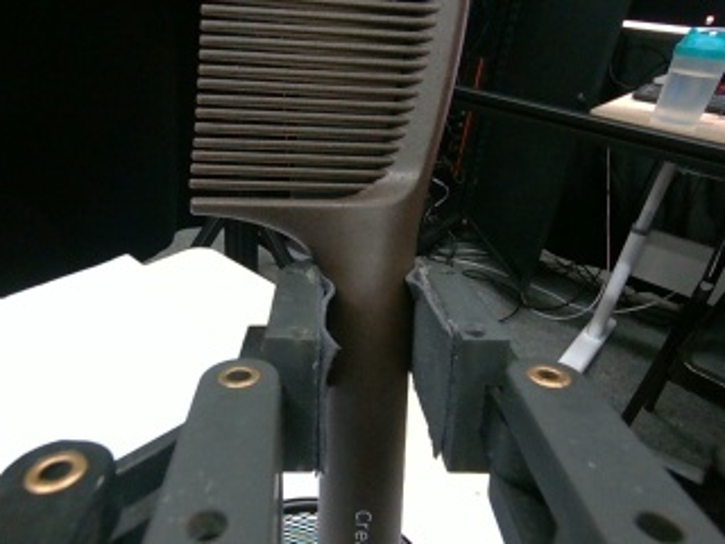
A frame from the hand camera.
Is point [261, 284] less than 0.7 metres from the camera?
Yes.

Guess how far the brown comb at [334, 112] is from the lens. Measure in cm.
8 centimetres.

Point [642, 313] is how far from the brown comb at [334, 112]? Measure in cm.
192 centimetres.

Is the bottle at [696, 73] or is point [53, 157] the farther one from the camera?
The bottle at [696, 73].

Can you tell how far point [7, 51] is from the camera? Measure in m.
0.49 metres.

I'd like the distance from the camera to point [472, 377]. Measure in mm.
71 millimetres.

